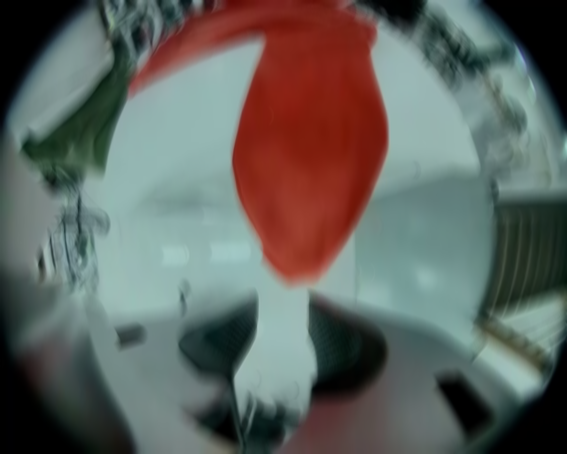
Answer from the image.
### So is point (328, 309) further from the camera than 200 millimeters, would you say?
No.

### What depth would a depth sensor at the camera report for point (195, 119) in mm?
93 millimeters.

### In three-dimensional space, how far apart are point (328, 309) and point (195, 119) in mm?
201 millimeters.

